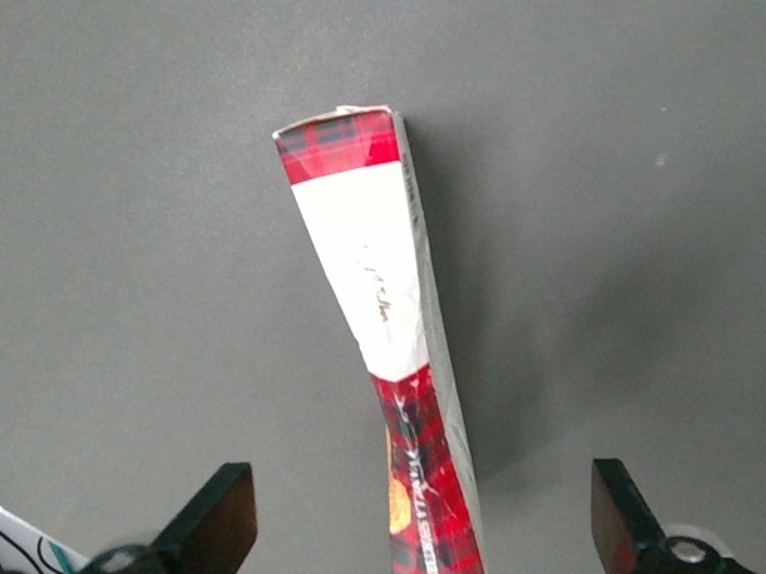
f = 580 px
<question>How far are the gripper fingertips from the red cookie box at (390, 362)?
A. 2 in
B. 4 in
C. 3 in</question>
<answer>A. 2 in</answer>
